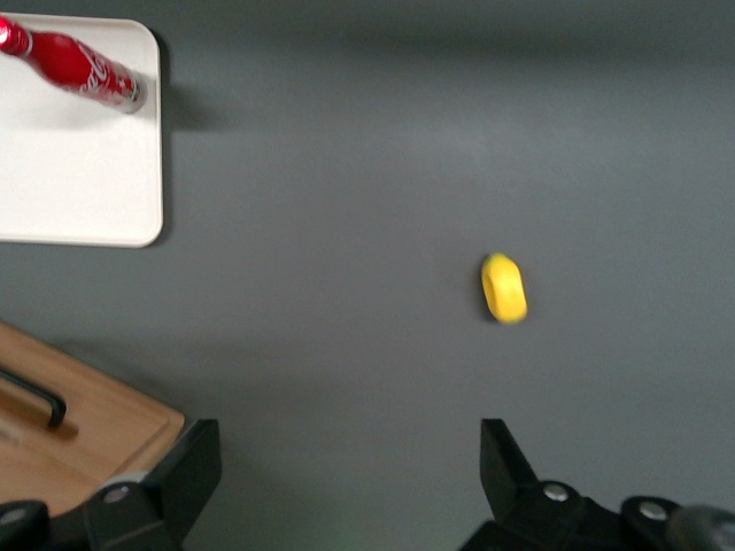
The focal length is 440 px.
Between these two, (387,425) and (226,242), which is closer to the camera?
(226,242)

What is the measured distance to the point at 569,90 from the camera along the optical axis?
544 millimetres

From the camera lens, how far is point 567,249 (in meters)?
0.57

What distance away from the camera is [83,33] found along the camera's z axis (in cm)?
52.6

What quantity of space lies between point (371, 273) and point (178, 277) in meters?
0.25

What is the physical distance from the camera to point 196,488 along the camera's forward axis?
0.12 m

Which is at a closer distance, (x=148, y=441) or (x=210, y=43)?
(x=148, y=441)

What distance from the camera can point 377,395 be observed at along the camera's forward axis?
0.59 meters

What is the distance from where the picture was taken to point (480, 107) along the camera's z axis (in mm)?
545

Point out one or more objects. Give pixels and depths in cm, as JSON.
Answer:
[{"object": "tray", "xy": [80, 183], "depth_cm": 54.9}]

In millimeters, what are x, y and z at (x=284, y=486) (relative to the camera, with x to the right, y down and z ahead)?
(-122, 291, 609)

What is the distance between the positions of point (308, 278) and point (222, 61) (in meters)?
0.28

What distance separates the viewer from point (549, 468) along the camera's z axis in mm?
612

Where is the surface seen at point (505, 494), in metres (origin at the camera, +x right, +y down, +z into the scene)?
(0.033, 0.053, 0.108)

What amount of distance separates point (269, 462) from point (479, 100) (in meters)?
0.55

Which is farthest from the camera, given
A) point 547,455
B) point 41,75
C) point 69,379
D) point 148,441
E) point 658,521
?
point 547,455

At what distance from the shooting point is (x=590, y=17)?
533 millimetres

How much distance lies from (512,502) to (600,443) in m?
0.61
